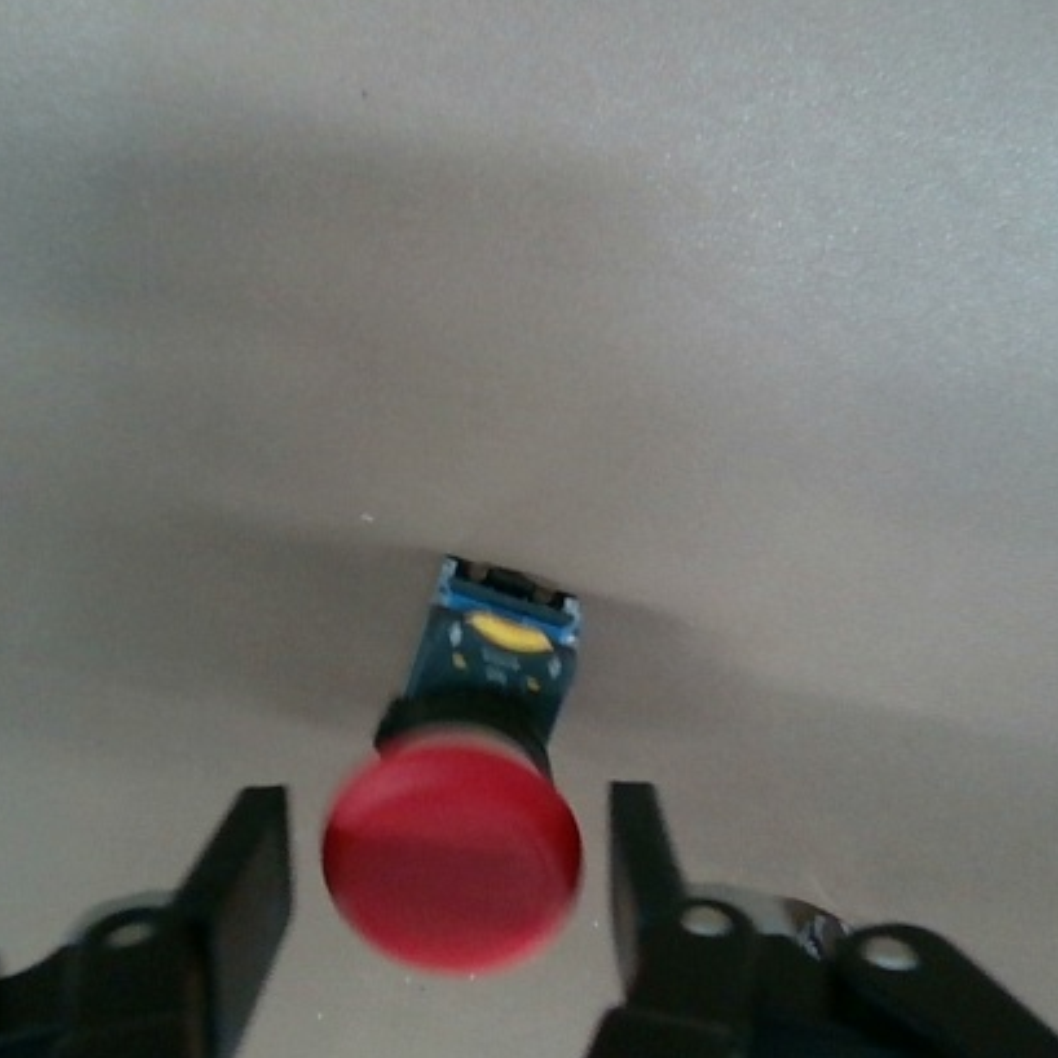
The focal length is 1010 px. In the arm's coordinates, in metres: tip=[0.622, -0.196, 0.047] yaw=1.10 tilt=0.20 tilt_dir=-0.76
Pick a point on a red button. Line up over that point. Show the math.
Red button: pixel (448, 854)
Going straight down, the gripper lands at: (449, 837)
Gap right in the image ≈ 0.003 m
Gap up in the image ≈ 0.012 m
Image right, in the arm's axes = (cos(yaw), sin(yaw)) = (cos(1.10), sin(1.10)) = (0.454, 0.891)
Image up, in the arm's axes = (-sin(yaw), cos(yaw)) = (-0.891, 0.454)
Move = gap right · image right + gap up · image up = 0.003 · (0.454, 0.891) + 0.012 · (-0.891, 0.454) = (-0.009, 0.008) m
New position = tip + move = (0.622, -0.196) + (-0.009, 0.008) = (0.613, -0.188) m
Length of the move = √((-0.009)² + 0.008²) = 0.012 m
Lined up to begin with (within 0.02 m)? 0.012 < 0.02, so yes
